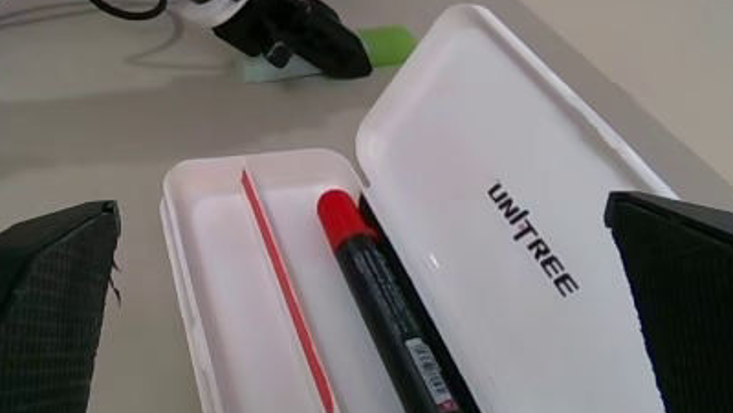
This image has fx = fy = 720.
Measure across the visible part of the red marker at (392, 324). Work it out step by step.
Real span ≈ 1.7 cm
Edges: (372, 335), (414, 314)
Apparent span = √((414 − 372)² + (335 − 314)²) = 47 px
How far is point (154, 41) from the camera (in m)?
0.436
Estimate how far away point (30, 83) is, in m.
0.391
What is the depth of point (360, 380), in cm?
26.5
